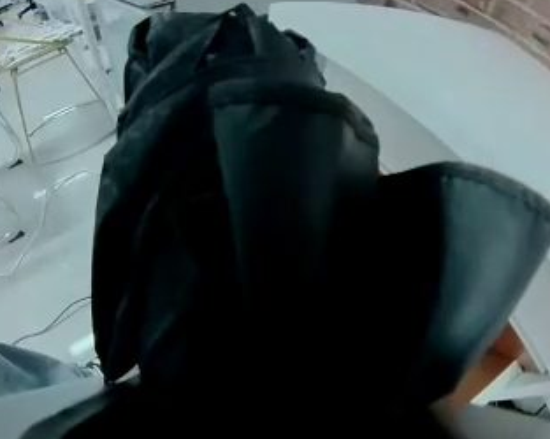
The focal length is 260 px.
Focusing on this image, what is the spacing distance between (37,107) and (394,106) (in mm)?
1805

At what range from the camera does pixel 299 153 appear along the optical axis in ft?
0.210

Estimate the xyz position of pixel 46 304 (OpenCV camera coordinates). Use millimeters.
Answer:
(-697, 258, 621)

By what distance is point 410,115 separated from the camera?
0.398 feet

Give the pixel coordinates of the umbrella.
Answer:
(260, 232)

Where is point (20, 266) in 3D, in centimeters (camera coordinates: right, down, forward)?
(-86.1, 15.0, 66.1)

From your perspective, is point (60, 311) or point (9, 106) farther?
point (9, 106)

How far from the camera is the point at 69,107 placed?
114.4cm

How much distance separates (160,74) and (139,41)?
0.120 ft

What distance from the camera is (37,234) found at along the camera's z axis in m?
0.739

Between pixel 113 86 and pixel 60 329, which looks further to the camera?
pixel 113 86

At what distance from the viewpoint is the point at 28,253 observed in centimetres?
69.2

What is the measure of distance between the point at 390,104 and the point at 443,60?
112mm

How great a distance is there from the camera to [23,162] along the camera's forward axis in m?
0.898

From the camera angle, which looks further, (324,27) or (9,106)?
(9,106)

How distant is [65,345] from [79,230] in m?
0.395

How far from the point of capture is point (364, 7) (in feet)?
0.723

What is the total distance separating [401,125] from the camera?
0.132m
